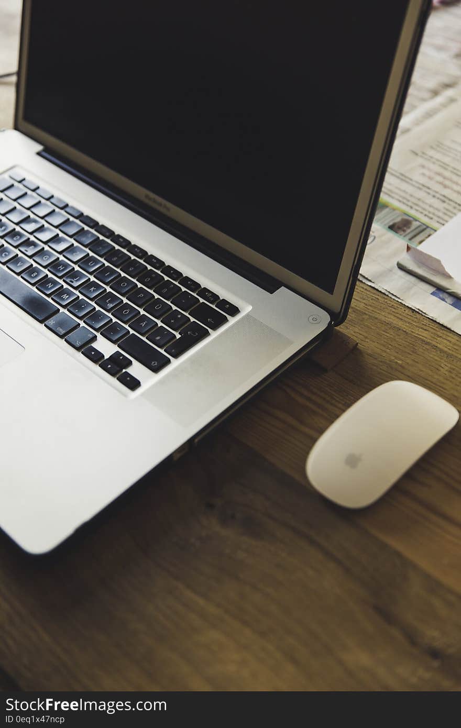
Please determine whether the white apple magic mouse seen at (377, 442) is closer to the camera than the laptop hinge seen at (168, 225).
Yes.
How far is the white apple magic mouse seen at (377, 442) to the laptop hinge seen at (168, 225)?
26.9 cm.
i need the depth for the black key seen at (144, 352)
70.6 cm.
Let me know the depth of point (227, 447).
69.8 cm.
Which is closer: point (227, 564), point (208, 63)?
Point (227, 564).
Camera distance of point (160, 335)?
71.7 cm.
